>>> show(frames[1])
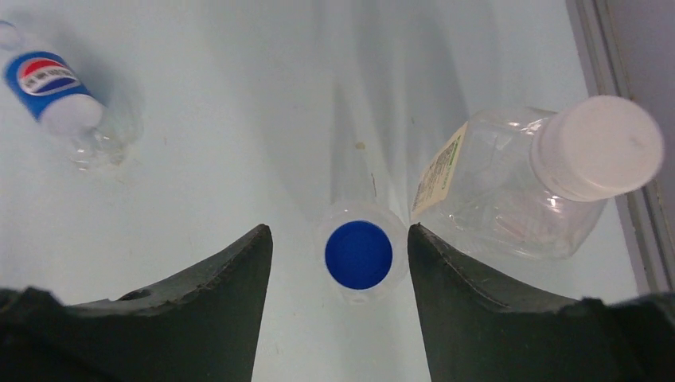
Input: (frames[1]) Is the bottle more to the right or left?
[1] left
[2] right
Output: 2
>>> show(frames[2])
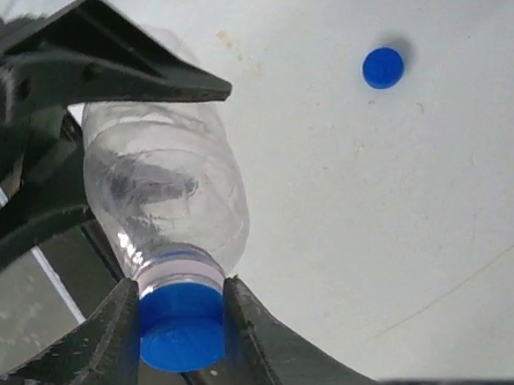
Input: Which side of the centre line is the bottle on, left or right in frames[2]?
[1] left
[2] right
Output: 1
